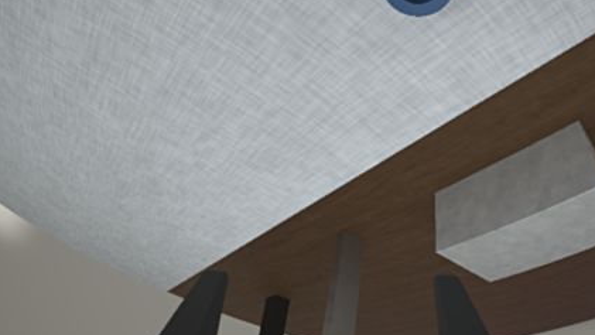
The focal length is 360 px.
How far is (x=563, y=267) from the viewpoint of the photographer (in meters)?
1.892

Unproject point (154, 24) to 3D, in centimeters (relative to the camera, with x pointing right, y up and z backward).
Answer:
(-14.8, 14.2, -32.3)

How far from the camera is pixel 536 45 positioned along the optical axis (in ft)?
0.808

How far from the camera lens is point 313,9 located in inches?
11.06

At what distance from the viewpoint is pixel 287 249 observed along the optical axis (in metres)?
2.321

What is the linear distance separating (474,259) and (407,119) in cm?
125.8

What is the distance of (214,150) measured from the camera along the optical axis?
463mm

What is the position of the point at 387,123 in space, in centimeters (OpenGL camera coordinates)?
(9.4, 4.7, -36.3)

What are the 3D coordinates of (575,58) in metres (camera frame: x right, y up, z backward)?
(0.870, 0.365, -0.847)

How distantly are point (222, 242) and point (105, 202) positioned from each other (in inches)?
10.66

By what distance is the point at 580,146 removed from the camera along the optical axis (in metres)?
0.968

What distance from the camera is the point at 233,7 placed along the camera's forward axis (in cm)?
29.4

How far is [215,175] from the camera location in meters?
0.510

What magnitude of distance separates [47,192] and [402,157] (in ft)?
4.110

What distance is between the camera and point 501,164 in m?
1.270
